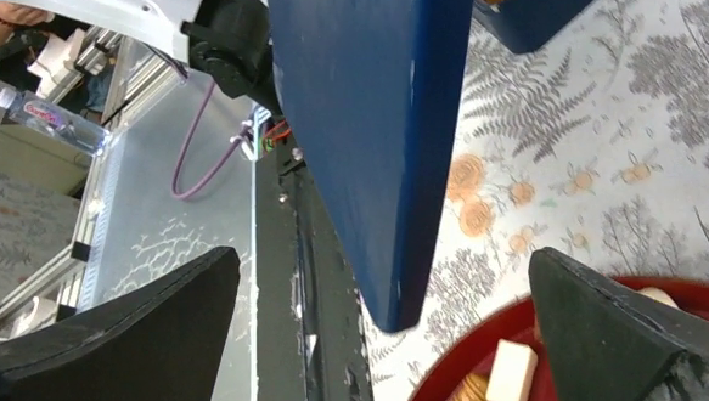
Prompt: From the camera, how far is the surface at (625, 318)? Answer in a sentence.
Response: I'd estimate 3.5 inches.

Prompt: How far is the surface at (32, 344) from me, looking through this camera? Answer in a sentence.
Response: That's 3.2 inches.

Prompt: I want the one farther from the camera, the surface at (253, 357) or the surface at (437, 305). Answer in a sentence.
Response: That would be the surface at (253, 357).

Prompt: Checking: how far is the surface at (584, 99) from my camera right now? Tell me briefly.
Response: About 14.4 inches from the camera.

